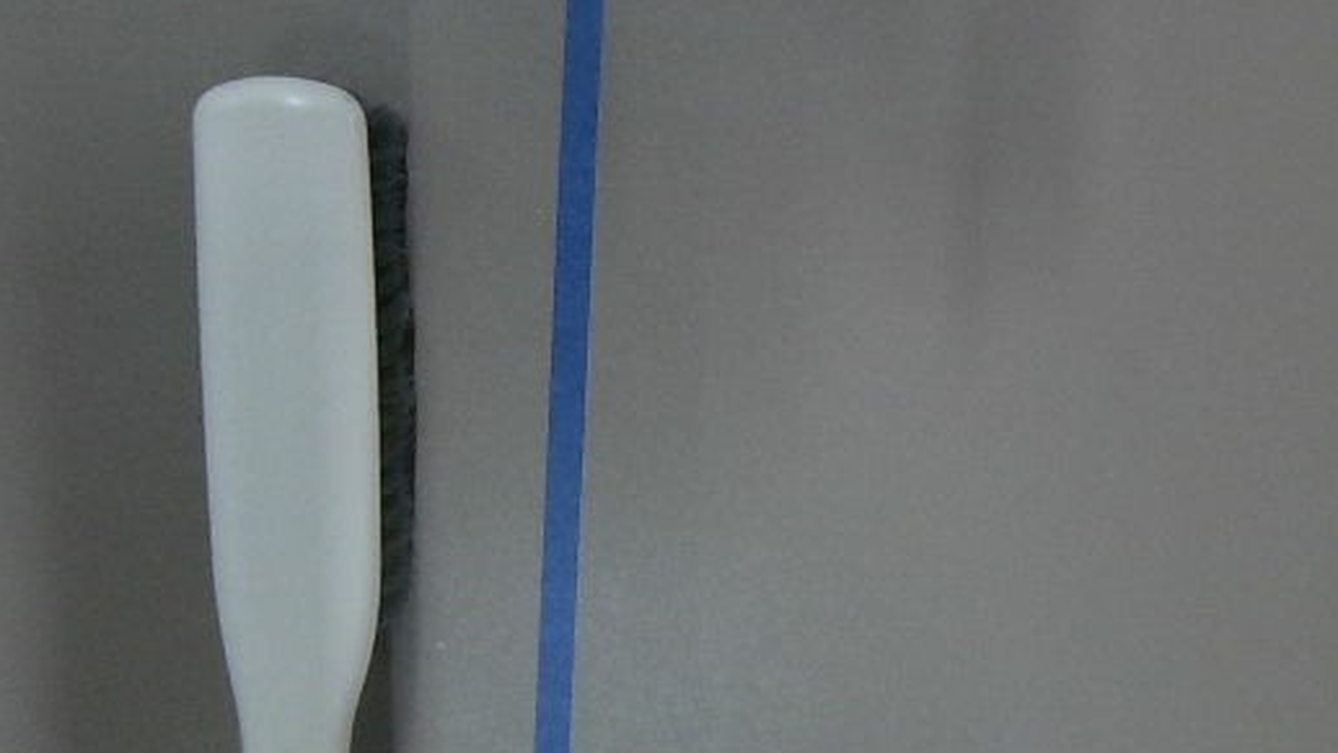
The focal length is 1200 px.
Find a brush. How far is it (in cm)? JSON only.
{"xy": [301, 177], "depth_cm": 28.0}
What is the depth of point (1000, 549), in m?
0.346
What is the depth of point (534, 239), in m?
0.325
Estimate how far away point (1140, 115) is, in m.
0.337
